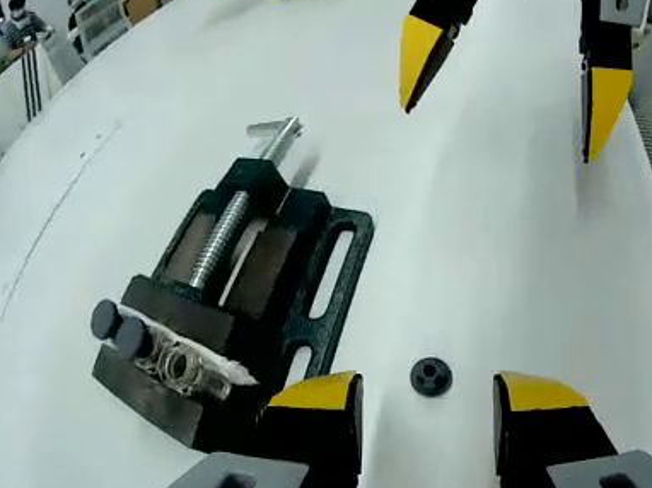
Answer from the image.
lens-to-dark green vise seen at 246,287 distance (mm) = 176
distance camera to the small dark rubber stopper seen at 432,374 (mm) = 146
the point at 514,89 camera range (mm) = 254
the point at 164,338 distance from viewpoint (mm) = 143
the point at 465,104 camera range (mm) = 255
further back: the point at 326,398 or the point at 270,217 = point at 270,217
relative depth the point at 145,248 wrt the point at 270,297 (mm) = 83
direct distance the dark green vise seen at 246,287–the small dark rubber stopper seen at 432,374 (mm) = 97
